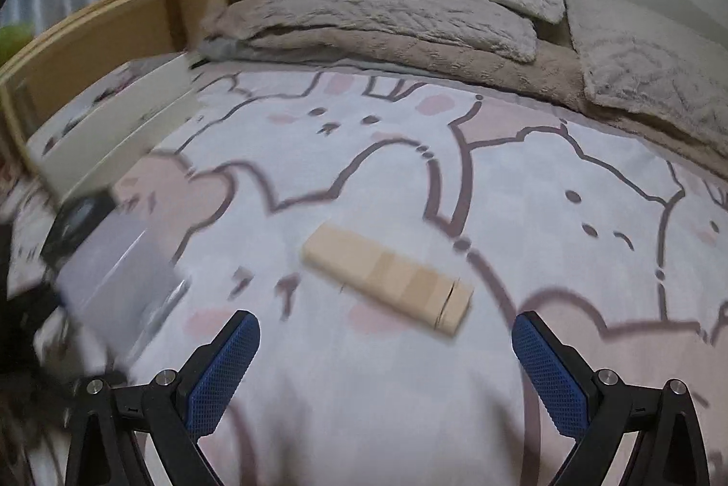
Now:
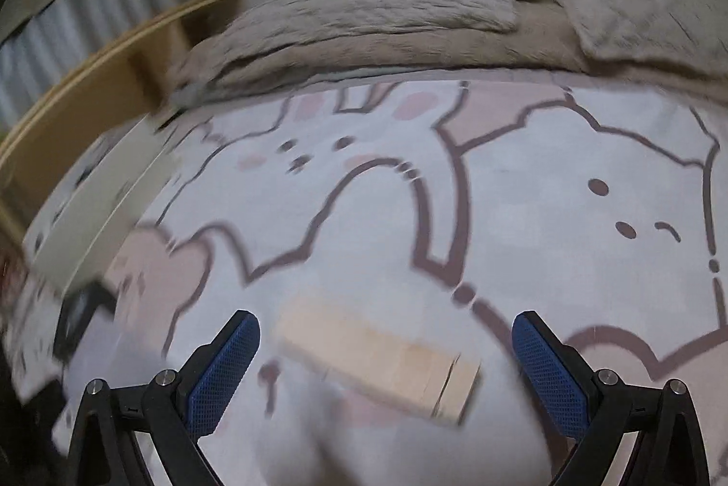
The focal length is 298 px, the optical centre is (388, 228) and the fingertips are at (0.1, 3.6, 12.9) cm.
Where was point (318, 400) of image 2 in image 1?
[334, 307]
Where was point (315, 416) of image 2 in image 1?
[329, 321]
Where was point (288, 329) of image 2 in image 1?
[312, 245]
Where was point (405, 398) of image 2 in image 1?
[412, 307]
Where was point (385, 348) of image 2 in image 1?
[401, 267]
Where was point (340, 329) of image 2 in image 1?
[364, 250]
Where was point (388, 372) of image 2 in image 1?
[401, 285]
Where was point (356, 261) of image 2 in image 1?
[377, 208]
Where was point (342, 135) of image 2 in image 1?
[369, 114]
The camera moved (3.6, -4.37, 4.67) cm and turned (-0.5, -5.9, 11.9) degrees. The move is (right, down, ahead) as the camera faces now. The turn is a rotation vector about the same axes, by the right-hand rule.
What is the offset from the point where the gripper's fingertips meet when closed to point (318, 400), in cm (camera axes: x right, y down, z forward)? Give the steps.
Match in image 1: (334, 307)
Lens distortion: too large to triangulate
Estimated depth ≈ 15.0 cm
Right of the camera ≈ -4.1 cm
Down from the camera ≈ 10.0 cm
From the fingertips = (right, down, depth) − fingertips = (-4.1, 10.0, 15.0) − (0.1, 3.6, 12.9) = (-4.2, 6.4, 2.1) cm
Between the fingers? no
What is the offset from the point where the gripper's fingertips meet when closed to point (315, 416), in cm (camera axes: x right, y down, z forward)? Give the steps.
Match in image 1: (329, 321)
Lens distortion: too large to triangulate
Estimated depth ≈ 14.3 cm
Right of the camera ≈ -4.2 cm
Down from the camera ≈ 10.8 cm
From the fingertips = (right, down, depth) − fingertips = (-4.2, 10.8, 14.3) − (0.1, 3.6, 12.9) = (-4.3, 7.2, 1.4) cm
Between the fingers? no
